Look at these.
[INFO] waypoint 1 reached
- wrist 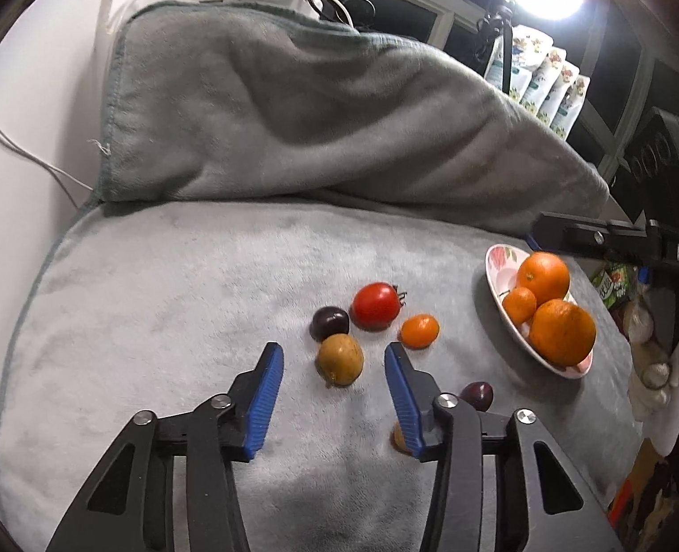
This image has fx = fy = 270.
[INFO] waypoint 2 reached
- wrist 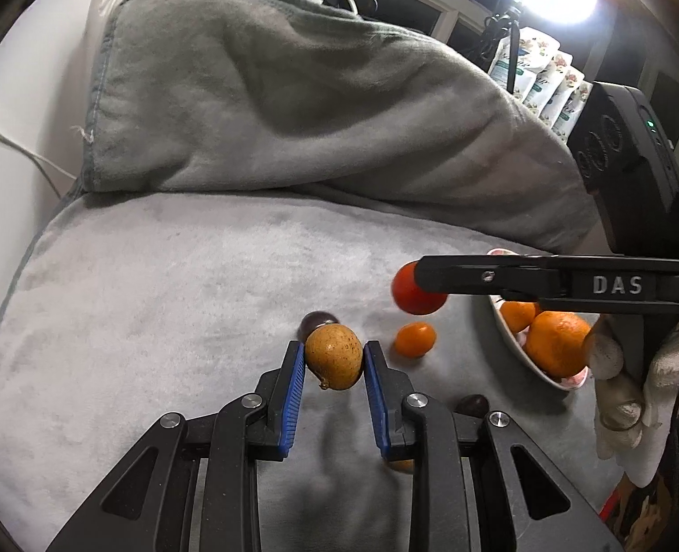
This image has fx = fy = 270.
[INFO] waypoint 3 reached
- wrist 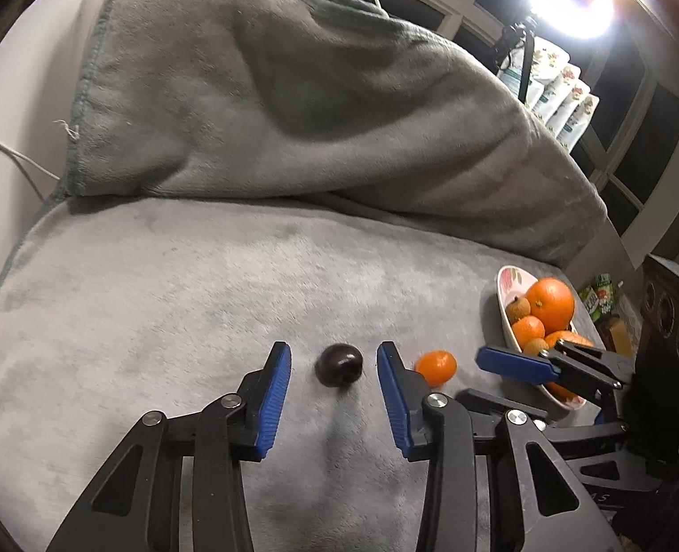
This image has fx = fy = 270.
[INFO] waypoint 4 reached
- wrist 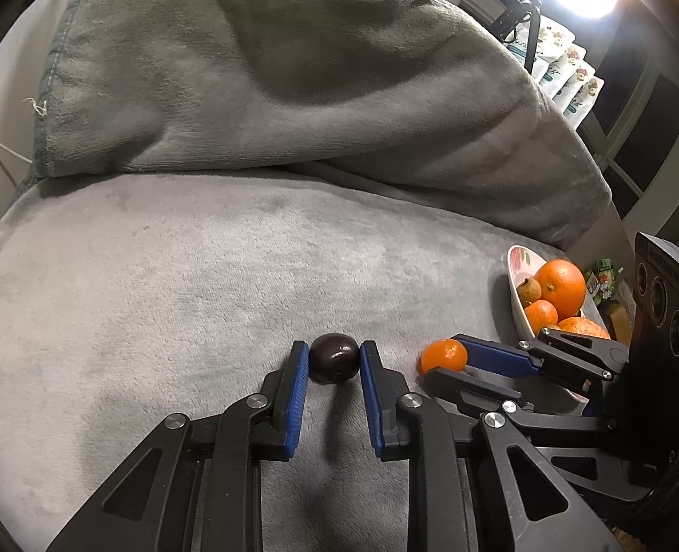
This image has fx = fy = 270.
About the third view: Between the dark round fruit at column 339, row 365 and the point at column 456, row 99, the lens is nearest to the dark round fruit at column 339, row 365.
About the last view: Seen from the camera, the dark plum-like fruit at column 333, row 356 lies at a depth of 11.7 centimetres.
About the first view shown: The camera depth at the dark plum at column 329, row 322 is 17.0 centimetres.
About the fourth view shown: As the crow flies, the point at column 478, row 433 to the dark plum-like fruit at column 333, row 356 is 7.0 centimetres.
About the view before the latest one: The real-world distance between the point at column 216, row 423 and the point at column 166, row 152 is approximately 19.4 centimetres.
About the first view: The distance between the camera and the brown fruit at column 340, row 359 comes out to 14.9 centimetres.
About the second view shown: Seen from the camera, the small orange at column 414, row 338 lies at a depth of 17.2 centimetres.
